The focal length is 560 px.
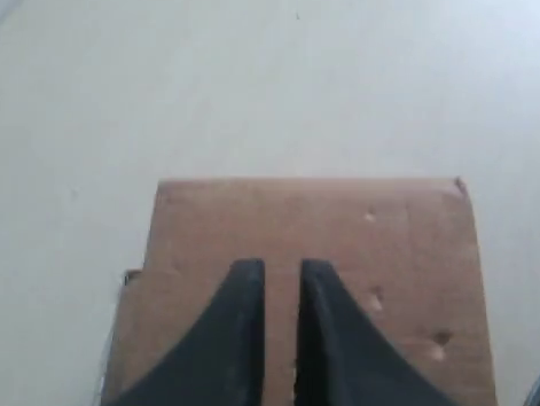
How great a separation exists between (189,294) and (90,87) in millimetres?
247

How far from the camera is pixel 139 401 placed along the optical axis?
7.3cm

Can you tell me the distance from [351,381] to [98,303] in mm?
284

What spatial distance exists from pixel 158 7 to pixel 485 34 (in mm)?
250

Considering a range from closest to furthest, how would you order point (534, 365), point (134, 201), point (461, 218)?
point (461, 218), point (534, 365), point (134, 201)

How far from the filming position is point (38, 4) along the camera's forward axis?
46.2 centimetres

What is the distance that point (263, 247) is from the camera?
230mm

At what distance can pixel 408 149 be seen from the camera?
0.357 m

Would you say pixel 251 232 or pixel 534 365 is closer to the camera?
pixel 251 232

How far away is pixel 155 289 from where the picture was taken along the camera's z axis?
22.9 cm

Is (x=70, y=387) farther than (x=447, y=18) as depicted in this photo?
No

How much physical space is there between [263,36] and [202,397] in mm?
369

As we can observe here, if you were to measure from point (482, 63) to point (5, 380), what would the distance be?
0.353 meters

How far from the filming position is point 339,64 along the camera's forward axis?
0.393 m

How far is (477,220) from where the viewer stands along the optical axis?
0.331 m

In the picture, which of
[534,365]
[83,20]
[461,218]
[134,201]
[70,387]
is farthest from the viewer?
[83,20]

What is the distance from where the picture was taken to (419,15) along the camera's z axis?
401 mm

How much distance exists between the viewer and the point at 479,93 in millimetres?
367

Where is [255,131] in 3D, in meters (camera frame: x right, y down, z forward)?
(-0.010, -0.049, 0.380)

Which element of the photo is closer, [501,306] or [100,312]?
[501,306]

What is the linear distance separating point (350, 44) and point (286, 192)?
20.2 centimetres

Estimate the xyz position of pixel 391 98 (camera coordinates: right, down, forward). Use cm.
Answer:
(8.2, -7.1, 37.5)

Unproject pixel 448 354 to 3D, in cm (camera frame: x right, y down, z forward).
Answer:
(6.3, 5.3, 20.3)
